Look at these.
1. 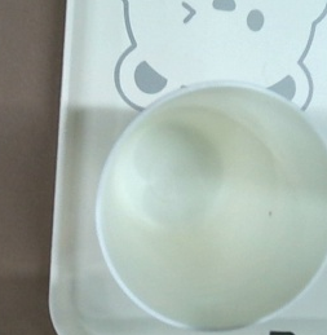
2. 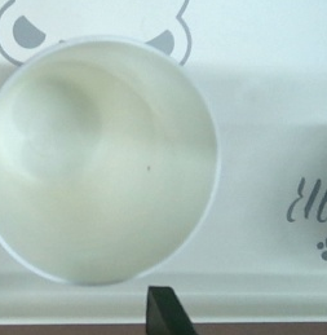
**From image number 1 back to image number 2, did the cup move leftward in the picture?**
yes

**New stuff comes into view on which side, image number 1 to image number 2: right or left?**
right

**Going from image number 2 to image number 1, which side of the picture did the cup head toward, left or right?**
right

